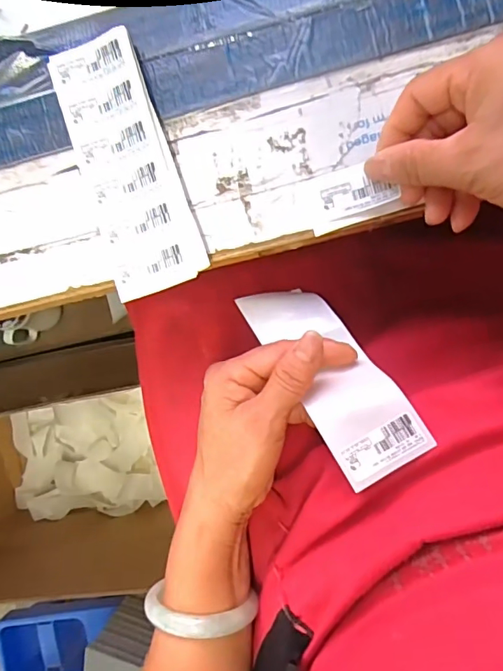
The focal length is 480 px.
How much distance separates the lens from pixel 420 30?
0.918 feet

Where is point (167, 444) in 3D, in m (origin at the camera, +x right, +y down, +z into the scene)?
(-0.068, 0.088, 0.392)

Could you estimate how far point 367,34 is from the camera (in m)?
0.283

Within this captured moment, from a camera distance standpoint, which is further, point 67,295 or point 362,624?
point 67,295

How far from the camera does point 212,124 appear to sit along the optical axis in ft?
0.986

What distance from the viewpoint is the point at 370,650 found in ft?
0.731

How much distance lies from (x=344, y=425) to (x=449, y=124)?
17.0 cm

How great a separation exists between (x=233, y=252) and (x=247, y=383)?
0.268 feet

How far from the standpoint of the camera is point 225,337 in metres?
0.368

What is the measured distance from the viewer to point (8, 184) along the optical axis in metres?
0.321

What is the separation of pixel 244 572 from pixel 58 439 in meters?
0.890

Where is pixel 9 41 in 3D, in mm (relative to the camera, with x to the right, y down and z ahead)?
(-157, -191, 315)

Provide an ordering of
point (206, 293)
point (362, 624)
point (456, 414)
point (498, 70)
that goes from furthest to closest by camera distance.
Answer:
point (206, 293)
point (456, 414)
point (362, 624)
point (498, 70)

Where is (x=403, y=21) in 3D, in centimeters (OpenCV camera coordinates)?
(8.8, -18.2, 28.1)

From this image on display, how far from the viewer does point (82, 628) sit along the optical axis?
1.009 metres

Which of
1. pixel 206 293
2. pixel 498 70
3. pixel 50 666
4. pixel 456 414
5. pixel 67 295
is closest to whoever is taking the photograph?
pixel 498 70

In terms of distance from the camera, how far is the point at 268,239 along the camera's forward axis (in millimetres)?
297

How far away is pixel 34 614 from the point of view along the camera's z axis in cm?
103.8

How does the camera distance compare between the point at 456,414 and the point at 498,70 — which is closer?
the point at 498,70

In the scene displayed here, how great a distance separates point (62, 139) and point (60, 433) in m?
0.891

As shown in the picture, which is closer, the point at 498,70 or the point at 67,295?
the point at 498,70

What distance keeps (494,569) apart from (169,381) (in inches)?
9.84

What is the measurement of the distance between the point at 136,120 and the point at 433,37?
0.179 meters
